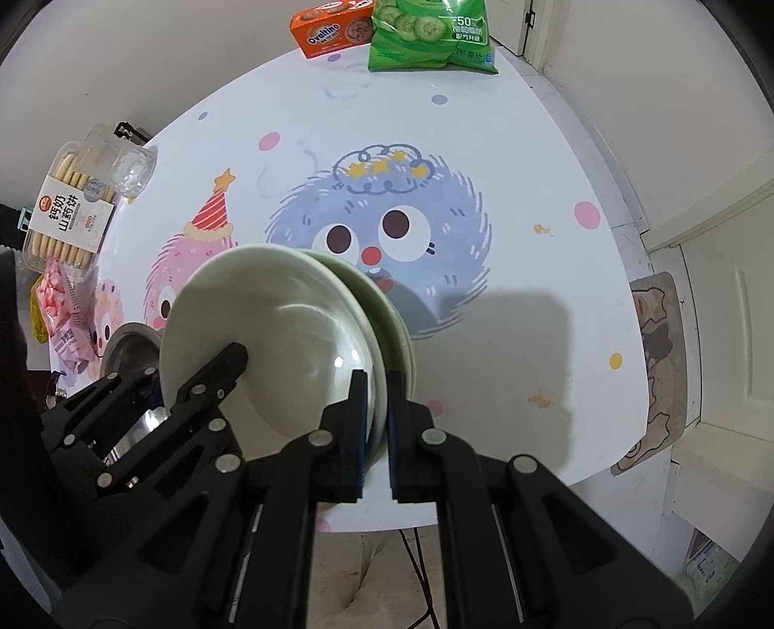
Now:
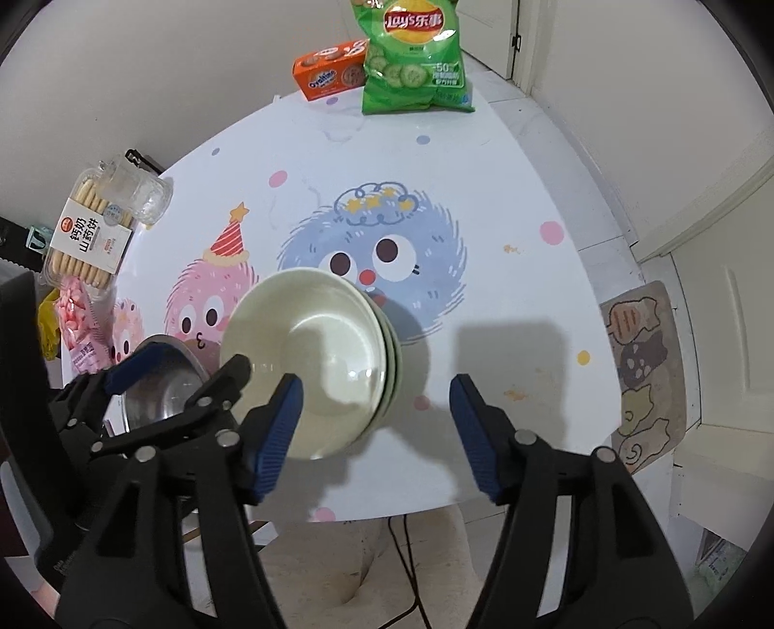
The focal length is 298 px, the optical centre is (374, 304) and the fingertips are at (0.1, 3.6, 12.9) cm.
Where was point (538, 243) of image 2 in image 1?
[572, 225]
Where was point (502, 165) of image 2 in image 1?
[531, 133]
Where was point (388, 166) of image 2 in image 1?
[398, 128]
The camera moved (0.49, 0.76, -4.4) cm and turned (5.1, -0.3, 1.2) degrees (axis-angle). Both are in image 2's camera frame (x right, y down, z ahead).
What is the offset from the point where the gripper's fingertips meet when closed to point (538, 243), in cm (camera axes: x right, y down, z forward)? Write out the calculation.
Same point in image 1: (572, 225)
Lens distortion: too large to triangulate
Estimated depth ≈ 23.3 cm
Right of the camera ≈ 14.7 cm
Down from the camera ≈ -5.5 cm
From the fingertips = (right, down, depth) - fingertips = (14.7, -5.5, 23.3) - (0.1, 3.6, 12.9) = (14.6, -9.1, 10.4) cm
If I closed now, would that point be between the fingertips? no
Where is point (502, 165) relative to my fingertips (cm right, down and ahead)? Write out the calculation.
Same point in image 1: (531, 133)
Lens distortion: too large to triangulate
Estimated depth ≈ 25.4 cm
Right of the camera ≈ 12.7 cm
Down from the camera ≈ -13.9 cm
From the fingertips = (right, down, depth) - fingertips = (12.7, -13.9, 25.4) - (0.1, 3.6, 12.9) = (12.6, -17.5, 12.5) cm
If I closed now, would that point be between the fingertips? no
